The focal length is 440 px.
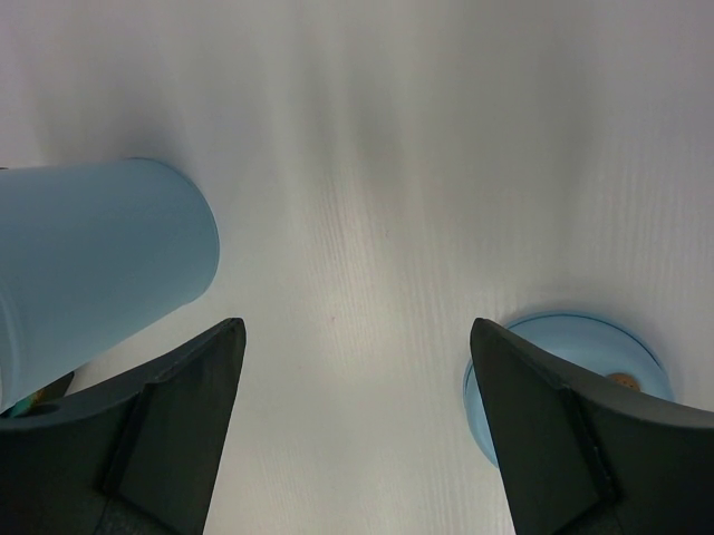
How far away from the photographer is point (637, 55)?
19.3 centimetres

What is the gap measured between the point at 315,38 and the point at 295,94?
30mm

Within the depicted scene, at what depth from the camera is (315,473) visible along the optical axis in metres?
0.325

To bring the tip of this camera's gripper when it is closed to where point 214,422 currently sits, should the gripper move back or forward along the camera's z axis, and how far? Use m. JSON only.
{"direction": "back", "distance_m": 0.030}

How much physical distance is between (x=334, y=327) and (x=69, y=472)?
22.2cm

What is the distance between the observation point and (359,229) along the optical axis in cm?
25.6

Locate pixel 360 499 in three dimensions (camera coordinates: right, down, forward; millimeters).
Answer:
(0, 168, 321)

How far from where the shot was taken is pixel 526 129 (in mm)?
215

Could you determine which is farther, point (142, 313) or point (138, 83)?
point (138, 83)

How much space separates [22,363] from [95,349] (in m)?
0.042

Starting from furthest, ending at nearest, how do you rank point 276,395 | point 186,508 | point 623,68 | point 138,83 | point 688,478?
point 276,395
point 138,83
point 623,68
point 186,508
point 688,478

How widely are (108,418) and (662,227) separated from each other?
0.786 ft

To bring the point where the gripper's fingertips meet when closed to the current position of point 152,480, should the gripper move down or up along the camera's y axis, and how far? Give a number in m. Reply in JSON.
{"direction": "down", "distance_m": 0.021}

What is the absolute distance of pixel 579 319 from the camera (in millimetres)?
231

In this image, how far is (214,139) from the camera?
264 mm

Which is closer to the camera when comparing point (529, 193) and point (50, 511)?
point (50, 511)

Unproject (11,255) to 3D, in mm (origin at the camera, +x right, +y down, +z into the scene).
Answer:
(-133, -6, 164)

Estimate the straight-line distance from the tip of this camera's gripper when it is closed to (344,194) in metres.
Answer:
0.122

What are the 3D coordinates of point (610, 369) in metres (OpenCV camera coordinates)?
(0.125, 0.049, 0.218)

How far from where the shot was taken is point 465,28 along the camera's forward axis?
0.686 feet

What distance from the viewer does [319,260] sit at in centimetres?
26.9

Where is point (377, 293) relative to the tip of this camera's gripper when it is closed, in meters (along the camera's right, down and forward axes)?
(0.012, -0.006, 0.116)

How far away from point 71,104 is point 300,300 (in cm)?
20.0

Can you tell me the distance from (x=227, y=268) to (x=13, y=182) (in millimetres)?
127

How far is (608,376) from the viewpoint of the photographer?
21.8 centimetres

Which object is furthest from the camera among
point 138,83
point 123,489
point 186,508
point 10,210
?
point 138,83

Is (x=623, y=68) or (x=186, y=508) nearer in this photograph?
(x=186, y=508)
